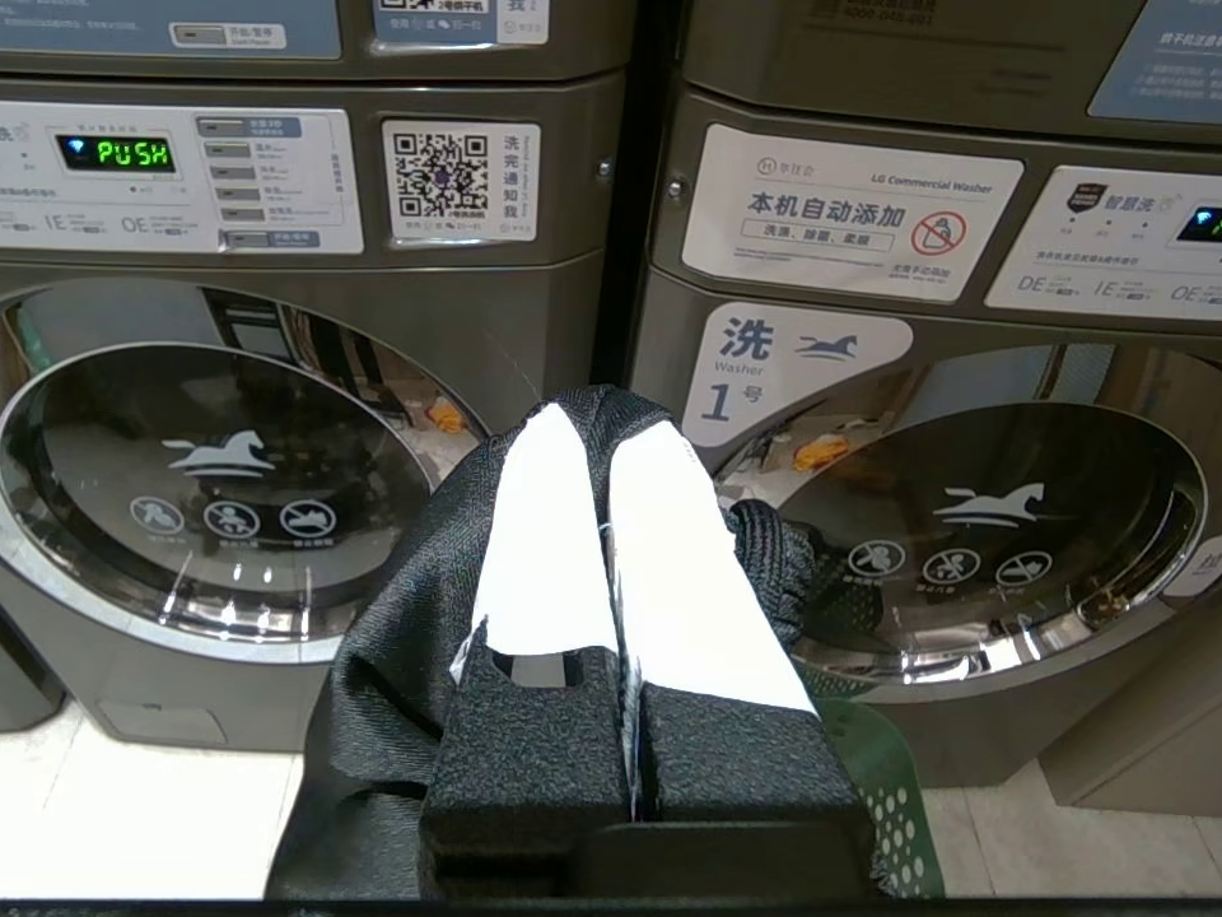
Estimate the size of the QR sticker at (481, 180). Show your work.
True size ≈ 9.7 cm
Endpoints: (390, 179), (538, 181)
Size in pixels = sqrt((538 - 390)^2 + (181 - 179)^2) = 148 px
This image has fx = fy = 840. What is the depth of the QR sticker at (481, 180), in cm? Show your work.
Depth = focal length * true size / size in pixels = 840 * 9.7 / 148 = 55.1 cm
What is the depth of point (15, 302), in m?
0.61
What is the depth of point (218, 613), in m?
0.93
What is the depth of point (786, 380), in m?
0.64
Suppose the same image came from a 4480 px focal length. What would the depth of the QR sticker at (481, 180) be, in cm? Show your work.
Depth = focal length * true size / size in pixels = 4480 * 9.7 / 148 = 293.6 cm
